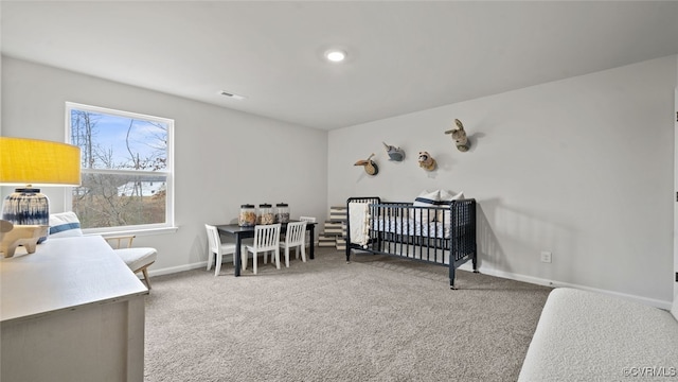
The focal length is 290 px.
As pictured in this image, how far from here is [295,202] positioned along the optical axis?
16.1ft

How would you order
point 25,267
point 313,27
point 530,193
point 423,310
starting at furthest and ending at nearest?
1. point 530,193
2. point 423,310
3. point 313,27
4. point 25,267

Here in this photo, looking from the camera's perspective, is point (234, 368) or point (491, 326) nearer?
point (234, 368)

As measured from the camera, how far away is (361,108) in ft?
13.1

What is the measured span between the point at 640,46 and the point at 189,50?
11.9 feet

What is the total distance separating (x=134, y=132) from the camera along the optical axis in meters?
3.32

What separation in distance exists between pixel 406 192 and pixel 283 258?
6.82ft

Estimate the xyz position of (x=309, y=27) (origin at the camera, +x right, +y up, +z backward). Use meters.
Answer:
(-0.21, 1.15, -2.01)

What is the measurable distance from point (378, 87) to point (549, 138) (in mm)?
1901

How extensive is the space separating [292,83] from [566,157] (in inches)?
116

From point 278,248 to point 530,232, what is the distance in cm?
296

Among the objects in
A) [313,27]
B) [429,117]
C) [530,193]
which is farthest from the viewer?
[429,117]

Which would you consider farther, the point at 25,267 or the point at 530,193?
the point at 530,193

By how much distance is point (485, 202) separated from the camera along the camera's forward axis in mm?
3492

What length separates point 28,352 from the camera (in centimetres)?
71

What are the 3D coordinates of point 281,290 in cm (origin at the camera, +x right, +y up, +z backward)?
(-58, -100, -289)

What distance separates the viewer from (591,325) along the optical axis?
1.15m

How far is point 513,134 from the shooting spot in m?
3.28

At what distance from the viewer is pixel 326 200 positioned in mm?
5422

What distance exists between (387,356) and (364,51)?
2258mm

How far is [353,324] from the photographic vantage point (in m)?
2.16

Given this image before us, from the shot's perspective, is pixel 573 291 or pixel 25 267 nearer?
pixel 25 267

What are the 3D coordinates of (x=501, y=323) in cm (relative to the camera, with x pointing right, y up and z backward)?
(124, -101, -217)
